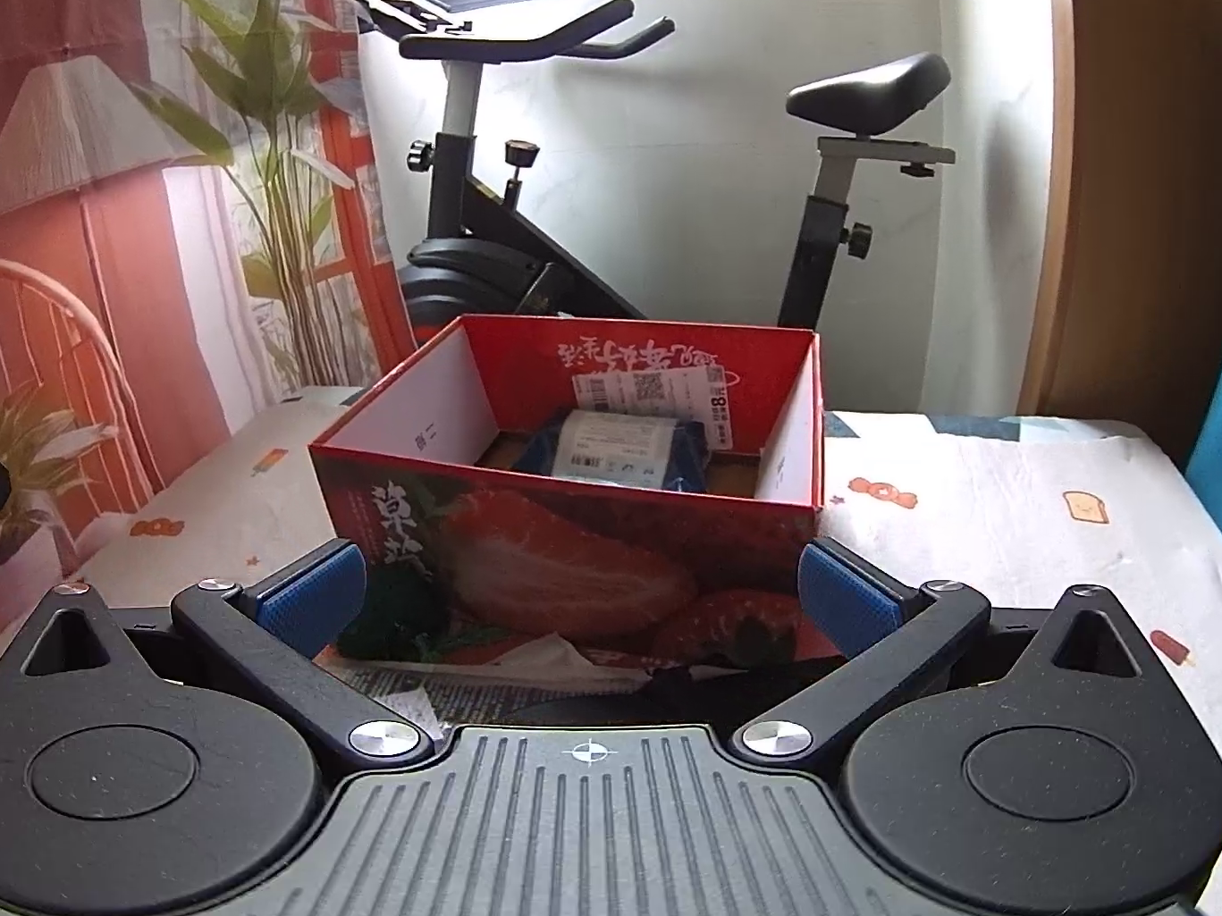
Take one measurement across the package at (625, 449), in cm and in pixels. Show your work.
Actual size ~ 14.6 cm
Endpoints: (530, 440), (708, 458)
Size in the image = sqrt((708 - 530)**2 + (458 - 440)**2) = 179 px
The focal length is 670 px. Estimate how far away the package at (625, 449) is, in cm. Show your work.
Distance = focal length * actual size / size in the image = 670 * 14.6 / 179 = 54.6 cm
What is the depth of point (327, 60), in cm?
78.9
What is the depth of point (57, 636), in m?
0.065
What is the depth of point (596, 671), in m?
0.369
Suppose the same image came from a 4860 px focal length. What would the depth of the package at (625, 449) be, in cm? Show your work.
Distance = focal length * actual size / size in the image = 4860 * 14.6 / 179 = 396.4 cm
